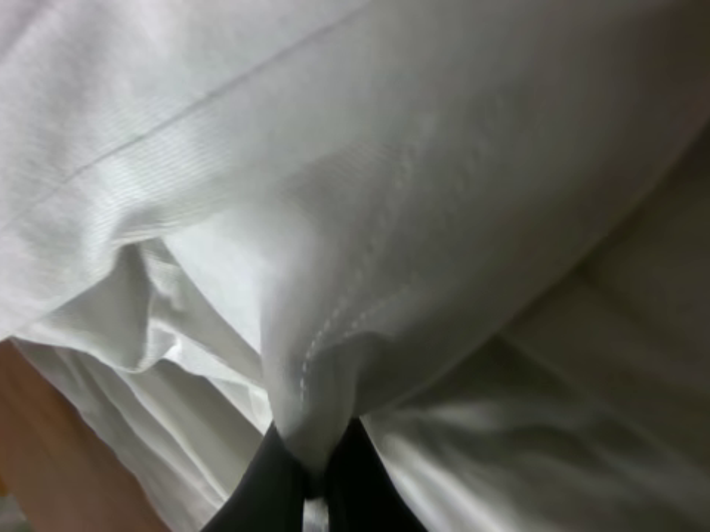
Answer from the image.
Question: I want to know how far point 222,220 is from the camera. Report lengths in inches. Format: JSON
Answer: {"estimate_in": 2.9}

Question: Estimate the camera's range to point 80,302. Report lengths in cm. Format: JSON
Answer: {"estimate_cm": 9.3}

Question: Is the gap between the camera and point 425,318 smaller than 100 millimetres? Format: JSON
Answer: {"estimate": true}

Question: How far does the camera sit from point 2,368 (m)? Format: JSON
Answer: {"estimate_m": 0.367}

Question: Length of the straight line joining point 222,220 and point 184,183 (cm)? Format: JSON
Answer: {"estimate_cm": 1.1}

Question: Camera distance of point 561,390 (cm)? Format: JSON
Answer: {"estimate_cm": 7.2}

